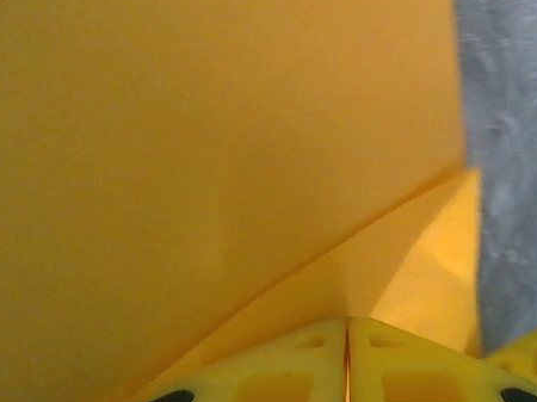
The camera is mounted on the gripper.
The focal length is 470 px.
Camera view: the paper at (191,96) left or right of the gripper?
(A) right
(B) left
(B)
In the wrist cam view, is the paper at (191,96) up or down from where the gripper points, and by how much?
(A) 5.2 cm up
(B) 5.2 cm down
(A)
